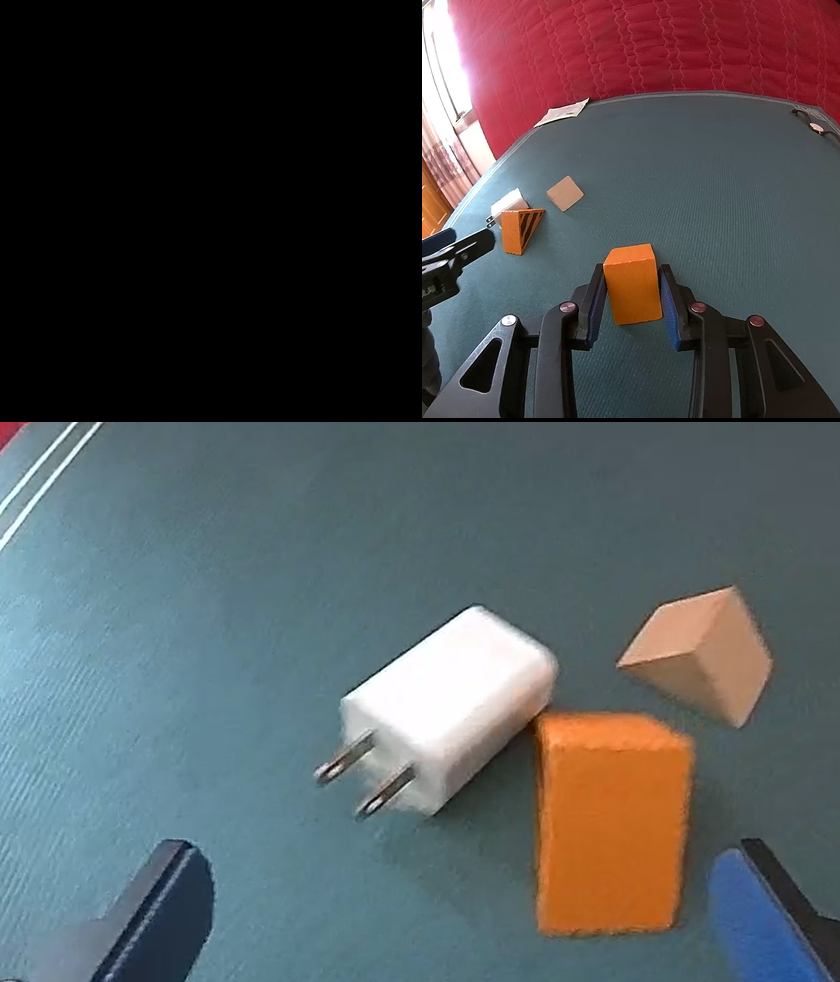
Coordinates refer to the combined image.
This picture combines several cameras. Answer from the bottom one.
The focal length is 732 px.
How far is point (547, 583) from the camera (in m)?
0.225
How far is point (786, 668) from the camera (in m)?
0.203
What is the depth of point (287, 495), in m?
0.253
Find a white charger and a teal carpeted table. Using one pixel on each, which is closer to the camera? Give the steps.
White charger: at (447, 709), depth ≈ 15.9 cm
Teal carpeted table: at (344, 479), depth ≈ 26.0 cm
Comparison: 15.9 < 26.0
Answer: white charger
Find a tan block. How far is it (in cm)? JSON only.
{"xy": [698, 651], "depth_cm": 18.1}
